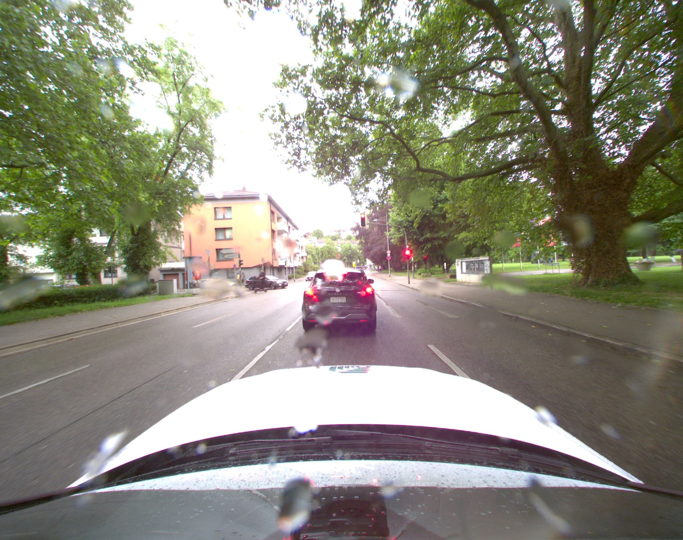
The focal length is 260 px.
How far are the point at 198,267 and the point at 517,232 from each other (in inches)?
1043

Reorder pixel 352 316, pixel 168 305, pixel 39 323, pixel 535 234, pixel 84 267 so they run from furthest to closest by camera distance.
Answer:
1. pixel 84 267
2. pixel 535 234
3. pixel 168 305
4. pixel 39 323
5. pixel 352 316

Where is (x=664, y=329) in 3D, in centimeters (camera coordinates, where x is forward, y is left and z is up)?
(508, -633, -119)

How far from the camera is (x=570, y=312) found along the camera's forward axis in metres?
7.17

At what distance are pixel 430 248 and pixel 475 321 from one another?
91.1 ft

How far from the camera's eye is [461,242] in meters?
32.1

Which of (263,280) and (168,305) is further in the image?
(263,280)

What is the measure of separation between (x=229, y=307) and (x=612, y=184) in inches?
655

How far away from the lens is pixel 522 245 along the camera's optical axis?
64.8ft

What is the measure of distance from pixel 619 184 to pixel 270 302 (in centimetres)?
1549

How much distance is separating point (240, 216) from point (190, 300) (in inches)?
853

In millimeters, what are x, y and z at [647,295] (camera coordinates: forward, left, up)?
(7742, -9132, -822)

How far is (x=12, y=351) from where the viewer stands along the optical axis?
605cm

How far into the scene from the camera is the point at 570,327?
5796 mm

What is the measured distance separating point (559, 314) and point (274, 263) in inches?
1356

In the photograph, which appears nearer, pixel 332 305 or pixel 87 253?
pixel 332 305

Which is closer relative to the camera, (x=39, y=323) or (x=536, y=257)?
(x=39, y=323)

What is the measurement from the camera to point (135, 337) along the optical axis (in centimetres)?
686

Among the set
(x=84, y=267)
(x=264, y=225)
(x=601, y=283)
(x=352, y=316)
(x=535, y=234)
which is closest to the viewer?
(x=352, y=316)

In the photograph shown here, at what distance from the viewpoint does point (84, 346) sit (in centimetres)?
636

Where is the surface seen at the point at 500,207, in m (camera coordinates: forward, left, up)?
(17.48, -10.57, 4.13)

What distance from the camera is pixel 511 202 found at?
61.3 feet

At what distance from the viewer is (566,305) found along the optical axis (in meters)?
8.10
